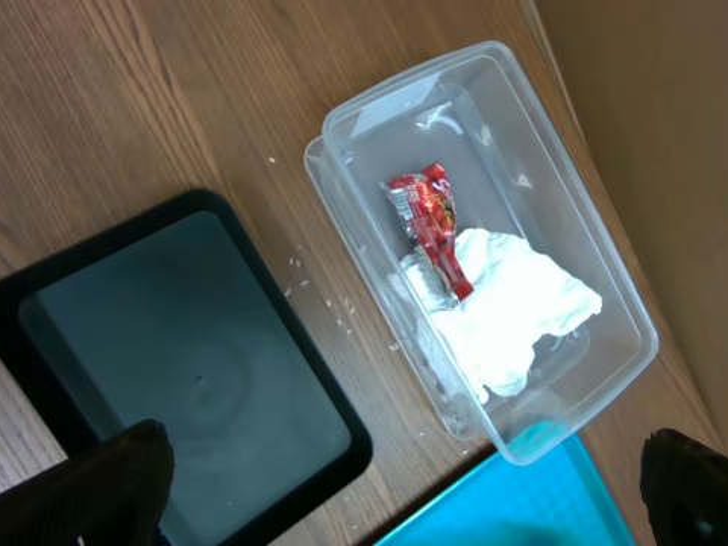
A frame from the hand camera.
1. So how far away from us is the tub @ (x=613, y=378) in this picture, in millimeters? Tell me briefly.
The tub @ (x=613, y=378) sits 414 millimeters from the camera.
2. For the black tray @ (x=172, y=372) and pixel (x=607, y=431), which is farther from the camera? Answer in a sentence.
When the black tray @ (x=172, y=372) and pixel (x=607, y=431) are compared by camera distance, the farther is pixel (x=607, y=431).
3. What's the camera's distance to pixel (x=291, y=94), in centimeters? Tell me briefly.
Pixel (x=291, y=94) appears at a camera distance of 46.9 centimeters.
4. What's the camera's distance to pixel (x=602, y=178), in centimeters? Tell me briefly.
Pixel (x=602, y=178) appears at a camera distance of 56.2 centimeters.
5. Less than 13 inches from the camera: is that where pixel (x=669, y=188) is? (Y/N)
N
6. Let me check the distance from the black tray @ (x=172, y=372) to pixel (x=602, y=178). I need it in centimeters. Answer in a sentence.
distance from the black tray @ (x=172, y=372) to pixel (x=602, y=178) is roughly 50.2 centimeters
